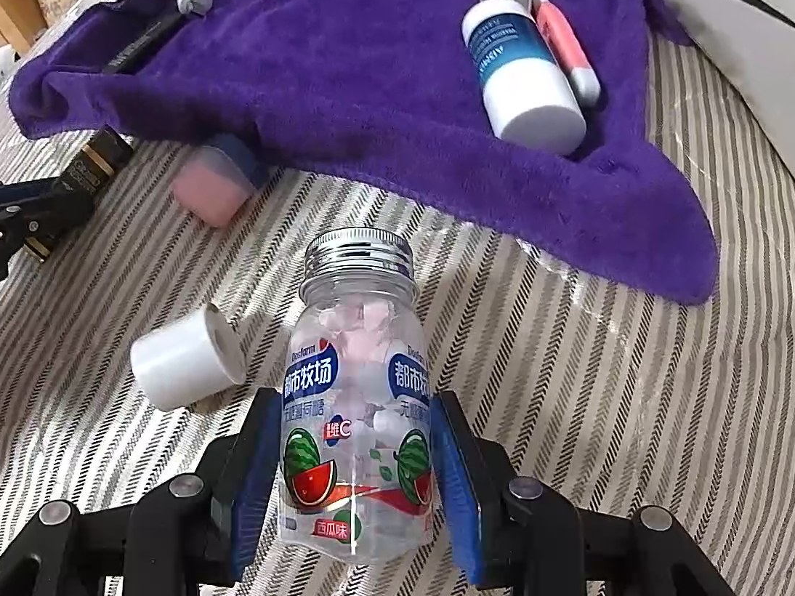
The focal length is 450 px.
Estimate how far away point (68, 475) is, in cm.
14.5
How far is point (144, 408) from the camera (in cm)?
15.4
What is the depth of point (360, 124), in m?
0.146
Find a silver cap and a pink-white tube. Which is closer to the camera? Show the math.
Silver cap: pixel (341, 251), depth ≈ 11.7 cm
Pink-white tube: pixel (555, 27), depth ≈ 17.9 cm
Compare the depths: 11.7 < 17.9
Answer: silver cap
